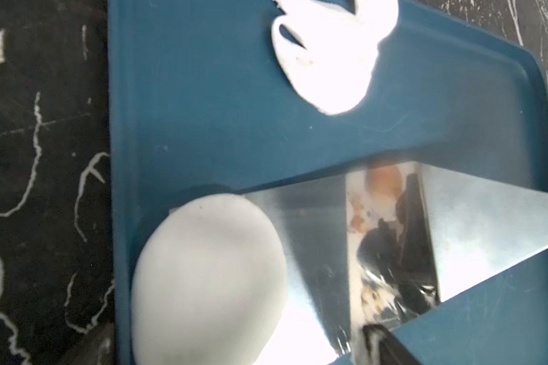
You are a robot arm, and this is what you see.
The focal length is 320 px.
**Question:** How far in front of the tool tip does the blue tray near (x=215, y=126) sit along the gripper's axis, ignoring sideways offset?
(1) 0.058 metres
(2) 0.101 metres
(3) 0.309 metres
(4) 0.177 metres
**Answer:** (1) 0.058 metres

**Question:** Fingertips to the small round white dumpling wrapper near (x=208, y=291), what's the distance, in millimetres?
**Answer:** 20 millimetres

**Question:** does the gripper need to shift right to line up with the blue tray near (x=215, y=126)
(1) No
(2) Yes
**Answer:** (1) No

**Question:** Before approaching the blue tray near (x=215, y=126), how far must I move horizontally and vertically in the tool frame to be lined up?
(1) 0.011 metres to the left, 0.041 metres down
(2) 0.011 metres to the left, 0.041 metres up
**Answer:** (2) 0.011 metres to the left, 0.041 metres up

